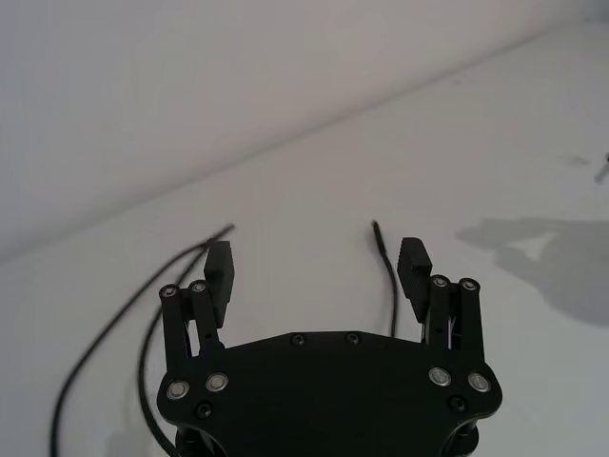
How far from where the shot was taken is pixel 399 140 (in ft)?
1.727

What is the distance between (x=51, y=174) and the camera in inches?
17.08

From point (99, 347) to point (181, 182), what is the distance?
243 millimetres

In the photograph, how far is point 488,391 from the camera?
0.100 m

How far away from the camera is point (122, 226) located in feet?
1.583

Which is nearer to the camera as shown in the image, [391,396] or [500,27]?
[391,396]

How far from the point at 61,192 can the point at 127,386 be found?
0.265m

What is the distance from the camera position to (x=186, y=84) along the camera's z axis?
442 millimetres

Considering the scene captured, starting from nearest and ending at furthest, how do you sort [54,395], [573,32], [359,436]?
[359,436]
[54,395]
[573,32]

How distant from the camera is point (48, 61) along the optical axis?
1.216ft

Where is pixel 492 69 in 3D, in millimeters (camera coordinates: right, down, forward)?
(321, -274, 631)

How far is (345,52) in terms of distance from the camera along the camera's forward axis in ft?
1.691

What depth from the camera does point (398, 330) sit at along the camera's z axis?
30.8 cm

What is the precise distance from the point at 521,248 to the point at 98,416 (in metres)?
0.390

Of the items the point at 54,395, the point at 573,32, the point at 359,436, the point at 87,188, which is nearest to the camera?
the point at 359,436

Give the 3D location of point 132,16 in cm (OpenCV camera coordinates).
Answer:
(-17.5, -21.8, 37.9)

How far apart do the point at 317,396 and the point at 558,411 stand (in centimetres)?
21.7

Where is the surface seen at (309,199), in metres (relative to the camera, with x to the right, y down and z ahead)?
(0.008, -0.038, 0.463)

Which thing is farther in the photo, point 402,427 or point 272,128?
point 272,128

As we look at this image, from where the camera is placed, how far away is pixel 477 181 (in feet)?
1.419

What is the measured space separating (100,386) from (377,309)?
0.248m

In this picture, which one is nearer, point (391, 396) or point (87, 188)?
point (391, 396)

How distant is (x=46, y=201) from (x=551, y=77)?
0.746 metres
